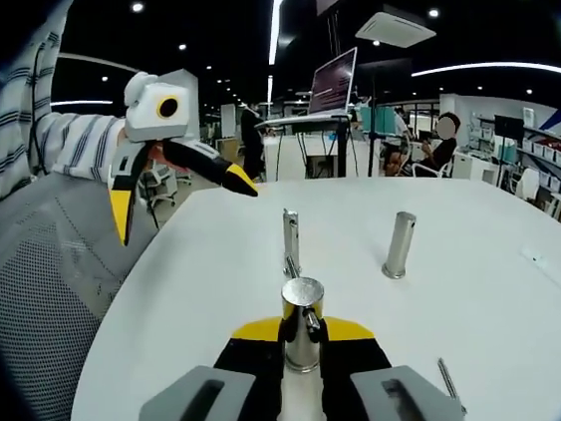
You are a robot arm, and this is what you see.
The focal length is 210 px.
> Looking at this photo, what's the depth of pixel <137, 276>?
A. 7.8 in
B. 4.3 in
A
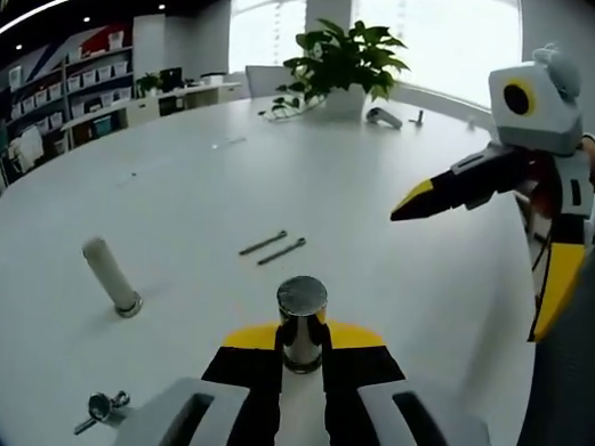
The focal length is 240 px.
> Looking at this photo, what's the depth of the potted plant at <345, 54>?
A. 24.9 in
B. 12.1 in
A
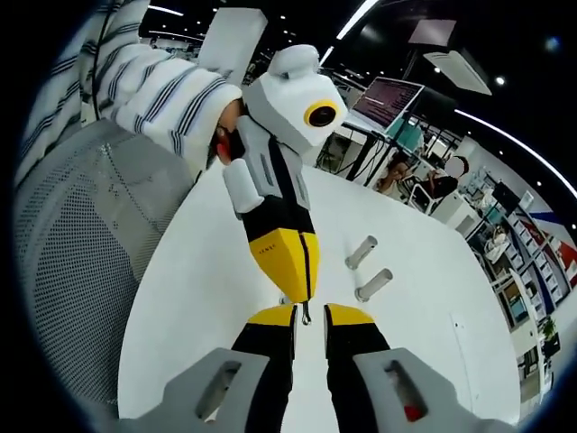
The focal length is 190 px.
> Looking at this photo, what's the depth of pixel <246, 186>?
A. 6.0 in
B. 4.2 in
B
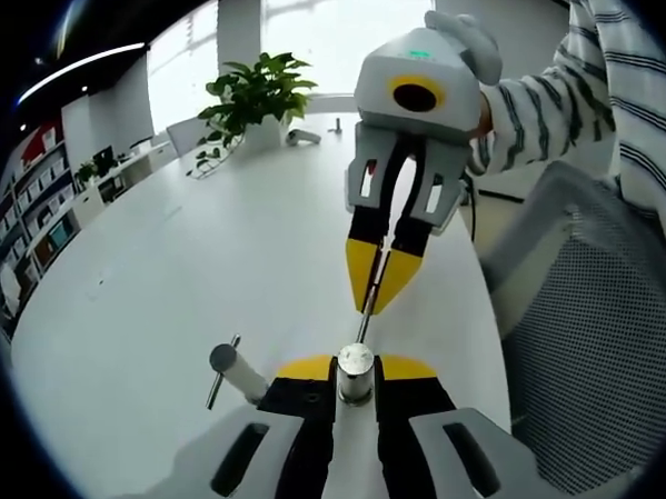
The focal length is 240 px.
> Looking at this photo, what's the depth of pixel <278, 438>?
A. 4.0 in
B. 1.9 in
B
